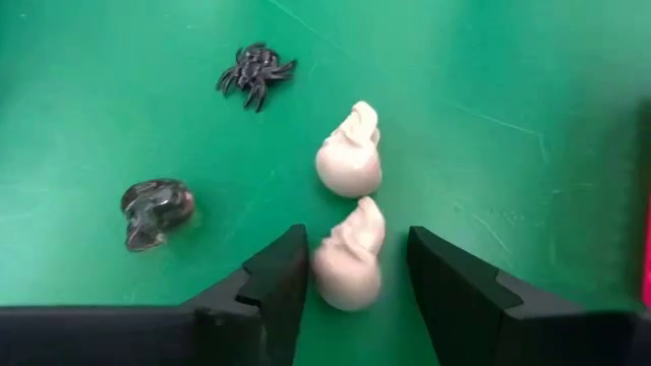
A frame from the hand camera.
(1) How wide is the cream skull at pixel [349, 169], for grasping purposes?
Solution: around 1.8 centimetres
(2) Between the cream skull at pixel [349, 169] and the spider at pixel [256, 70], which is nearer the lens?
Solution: the cream skull
